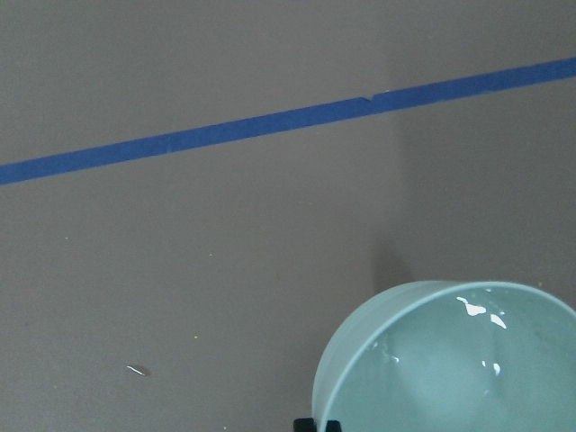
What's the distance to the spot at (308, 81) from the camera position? Approximately 8.3 in.
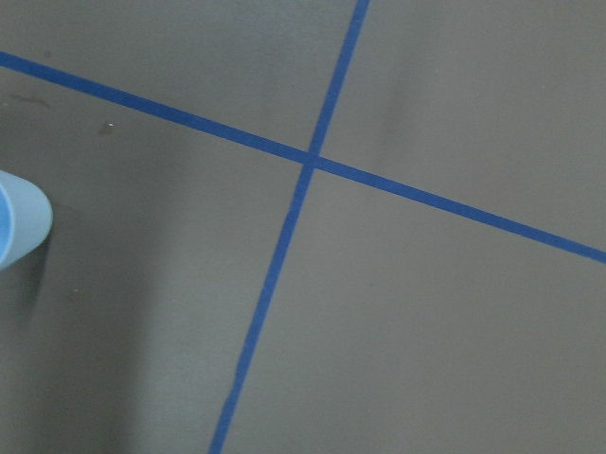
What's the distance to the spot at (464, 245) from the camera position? Approximately 15.1 in.
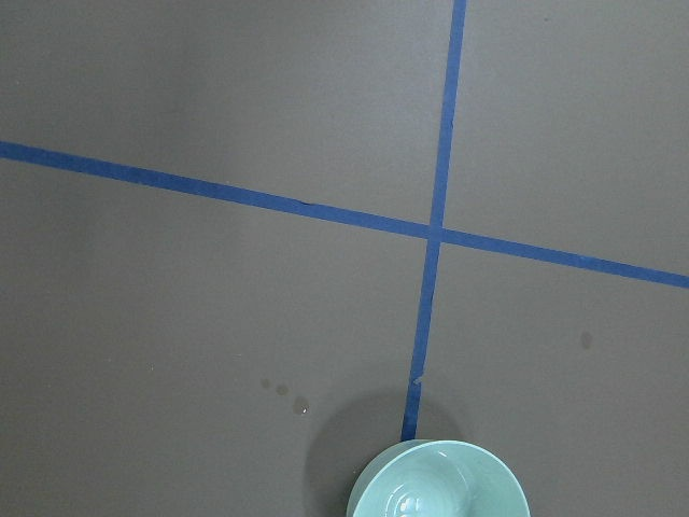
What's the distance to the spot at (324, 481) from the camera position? Approximately 13.1 in.
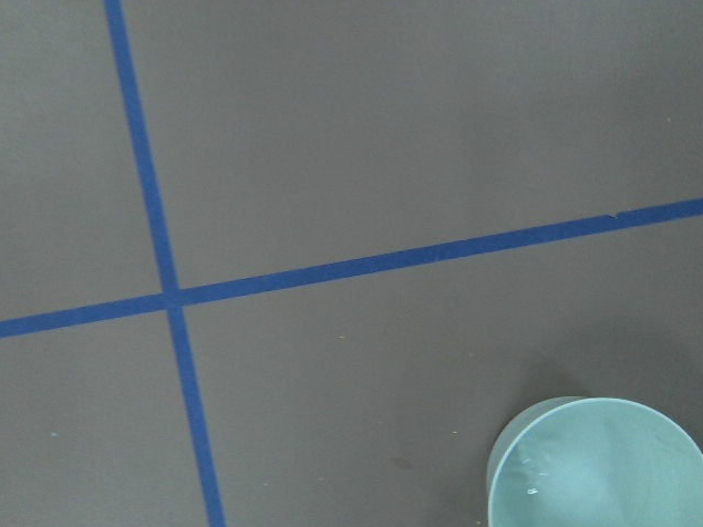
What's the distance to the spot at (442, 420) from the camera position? Approximately 12.1 in.
